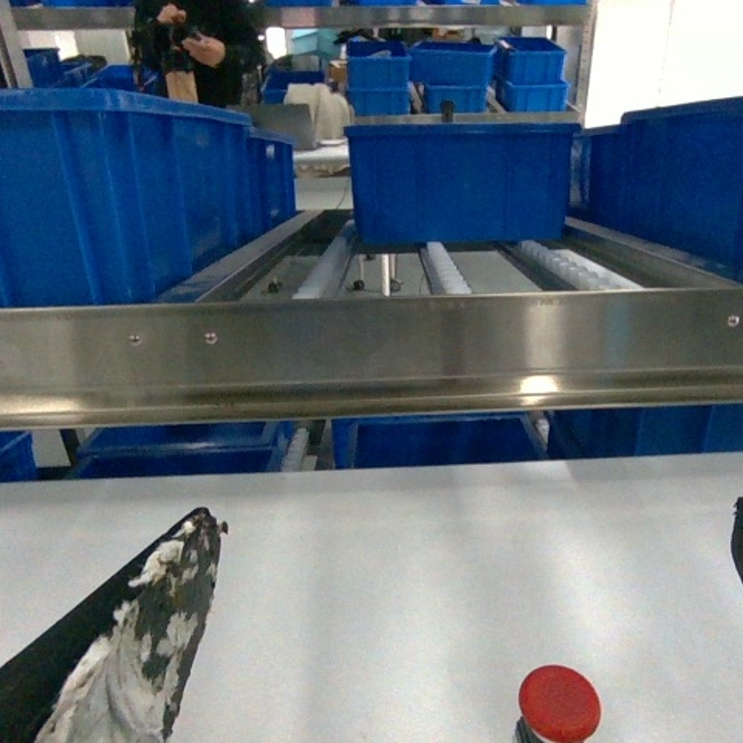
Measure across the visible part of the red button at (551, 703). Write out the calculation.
Real size ≈ 3.8 cm
Edge pixels: (519, 703), (599, 703)
Size in the image = 599 - 519 = 80 px
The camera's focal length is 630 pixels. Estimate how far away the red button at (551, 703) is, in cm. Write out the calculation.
Distance from the camera = focal length × real size / size in the image = 630 × 3.8 / 80 = 29.9 cm
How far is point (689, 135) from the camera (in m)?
0.718
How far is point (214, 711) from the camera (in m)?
0.363
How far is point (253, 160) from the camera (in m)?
0.904
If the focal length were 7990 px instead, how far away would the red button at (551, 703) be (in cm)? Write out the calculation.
Distance from the camera = focal length × real size / size in the image = 7990 × 3.8 / 80 = 379.5 cm
